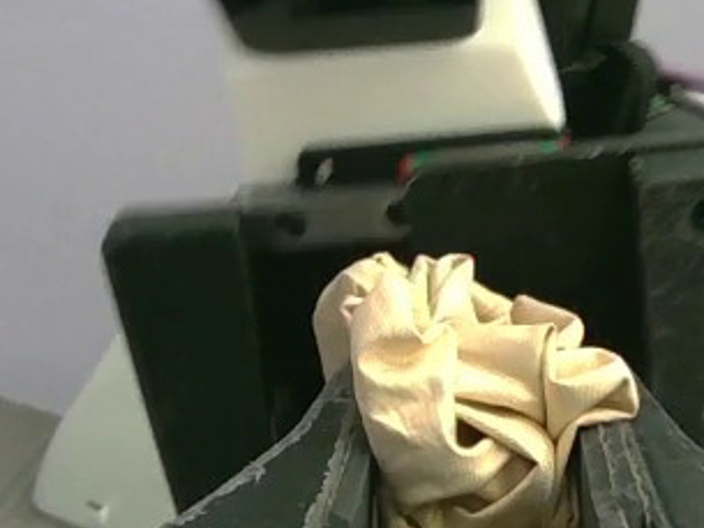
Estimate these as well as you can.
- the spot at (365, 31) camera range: 17 cm
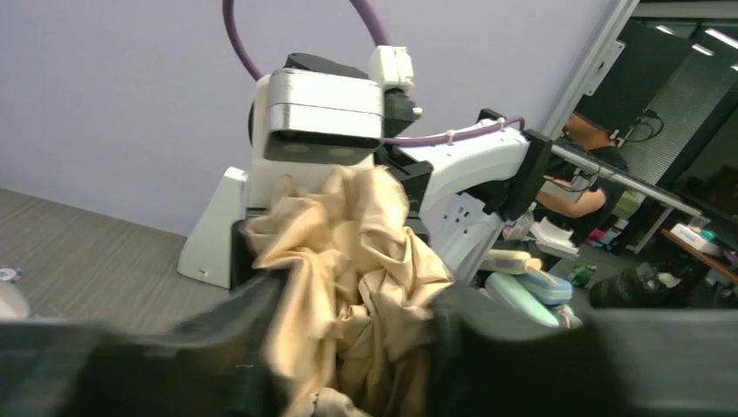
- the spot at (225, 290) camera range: 65 cm
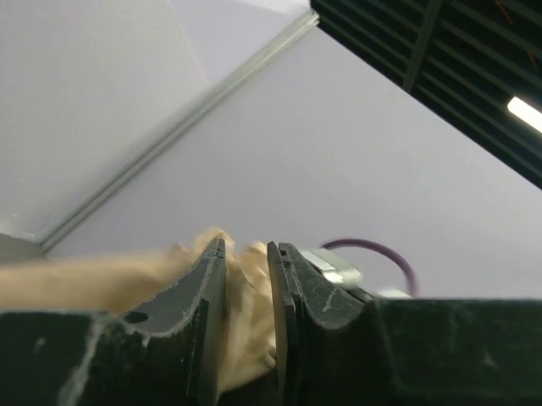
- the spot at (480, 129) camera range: 223 cm
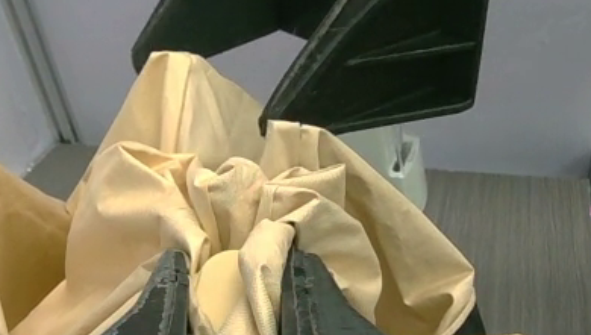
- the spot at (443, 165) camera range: 82 cm
